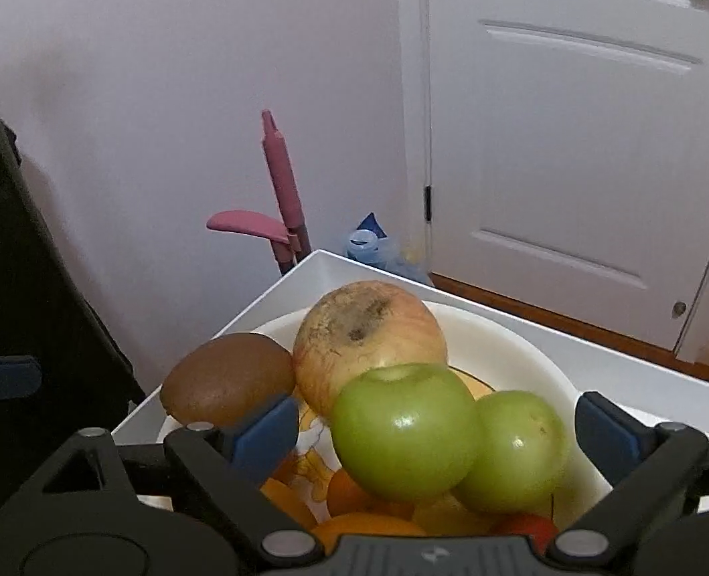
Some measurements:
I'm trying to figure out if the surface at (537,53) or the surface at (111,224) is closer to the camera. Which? surface at (111,224)
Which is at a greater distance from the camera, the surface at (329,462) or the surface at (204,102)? surface at (204,102)
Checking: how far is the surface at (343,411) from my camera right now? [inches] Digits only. 6.4
